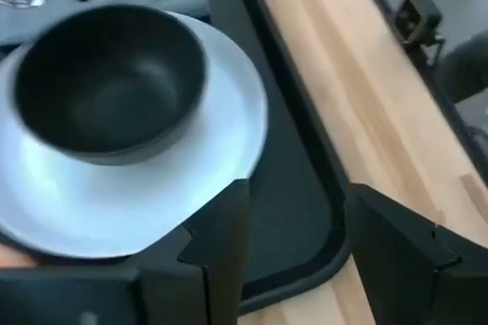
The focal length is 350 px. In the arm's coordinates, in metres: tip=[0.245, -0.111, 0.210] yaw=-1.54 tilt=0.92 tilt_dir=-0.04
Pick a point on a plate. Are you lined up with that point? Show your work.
Plate: pixel (80, 210)
Going straight down, the gripper lands at: (253, 297)
Gap right in the picture ≈ -0.162 m
Gap up in the picture ≈ 0.070 m
Picture right, in the arm's axes = (cos(yaw), sin(yaw)) = (cos(-1.54), sin(-1.54)) = (0.031, -1.000)
Picture up, in the arm's axes = (-sin(yaw), cos(yaw)) = (1.000, 0.031)
Move = gap right × picture right + gap up × picture up = -0.162 × (0.031, -1.000) + 0.070 × (1.000, 0.031) = (0.065, 0.164) m
Goal = tip + move = (0.245, -0.111) + (0.065, 0.164) = (0.310, 0.053) m
Distance to move = √(0.065² + 0.164²) = 0.176 m
Lined up (within 0.02 m)? 0.176 ≥ 0.02, so no
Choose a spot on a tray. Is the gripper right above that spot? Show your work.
Tray: pixel (298, 184)
Going straight down, the gripper lands at: (253, 297)
Gap right in the picture ≈ 0.045 m
Gap up in the picture ≈ 0.112 m
Picture right, in the arm's axes = (cos(yaw), sin(yaw)) = (cos(-1.54), sin(-1.54)) = (0.031, -1.000)
Picture up, in the arm's axes = (-sin(yaw), cos(yaw)) = (1.000, 0.031)
Move = gap right × picture right + gap up × picture up = 0.045 × (0.031, -1.000) + 0.112 × (1.000, 0.031) = (0.113, -0.042) m
Goal = tip + move = (0.245, -0.111) + (0.113, -0.042) = (0.358, -0.153) m
Distance to move = √(0.113² + (-0.042)²) = 0.121 m
Lined up (within 0.02 m)? 0.121 ≥ 0.02, so no
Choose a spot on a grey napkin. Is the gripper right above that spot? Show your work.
Grey napkin: pixel (15, 24)
Going straight down, the gripper lands at: (253, 297)
Gap right in the picture ≈ -0.277 m
Gap up in the picture ≈ 0.269 m
Picture right, in the arm's axes = (cos(yaw), sin(yaw)) = (cos(-1.54), sin(-1.54)) = (0.031, -1.000)
Picture up, in the arm's axes = (-sin(yaw), cos(yaw)) = (1.000, 0.031)
Move = gap right × picture right + gap up × picture up = -0.277 × (0.031, -1.000) + 0.269 × (1.000, 0.031) = (0.260, 0.285) m
Goal = tip + move = (0.245, -0.111) + (0.260, 0.285) = (0.505, 0.174) m
Distance to move = √(0.260² + 0.285²) = 0.386 m
Lined up (within 0.02 m)? 0.386 ≥ 0.02, so no
